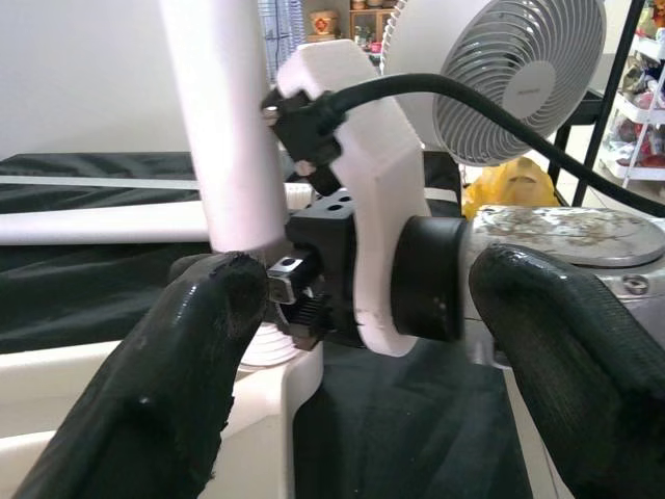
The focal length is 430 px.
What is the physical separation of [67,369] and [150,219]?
0.185 meters

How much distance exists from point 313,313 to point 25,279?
12.79 inches

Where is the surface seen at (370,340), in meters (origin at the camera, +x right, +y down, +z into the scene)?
(0.012, 0.037, 0.164)

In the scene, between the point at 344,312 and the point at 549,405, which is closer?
the point at 549,405

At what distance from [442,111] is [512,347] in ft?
1.841

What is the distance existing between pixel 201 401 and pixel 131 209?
15.93 inches

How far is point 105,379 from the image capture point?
0.199 feet

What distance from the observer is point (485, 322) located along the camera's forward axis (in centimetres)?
9.6

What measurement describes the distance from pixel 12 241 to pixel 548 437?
49.5 cm

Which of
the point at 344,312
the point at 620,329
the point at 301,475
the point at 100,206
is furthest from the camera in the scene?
the point at 100,206

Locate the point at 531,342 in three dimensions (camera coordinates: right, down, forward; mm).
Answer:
(35, 18, 77)

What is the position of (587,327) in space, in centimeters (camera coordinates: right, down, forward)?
(3.8, 1.3, 6.5)

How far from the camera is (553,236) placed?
0.458 ft

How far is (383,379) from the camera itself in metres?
0.270

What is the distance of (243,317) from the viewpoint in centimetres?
8.6

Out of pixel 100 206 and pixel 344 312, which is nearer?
pixel 344 312

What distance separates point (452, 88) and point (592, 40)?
1.525ft

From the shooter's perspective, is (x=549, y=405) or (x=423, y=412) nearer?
(x=549, y=405)

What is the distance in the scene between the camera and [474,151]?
0.629m

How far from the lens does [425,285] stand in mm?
147

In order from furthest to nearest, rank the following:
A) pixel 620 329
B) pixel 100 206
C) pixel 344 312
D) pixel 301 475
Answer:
pixel 100 206 → pixel 301 475 → pixel 344 312 → pixel 620 329

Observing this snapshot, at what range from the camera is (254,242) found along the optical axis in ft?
0.649

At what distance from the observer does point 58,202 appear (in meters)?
0.494
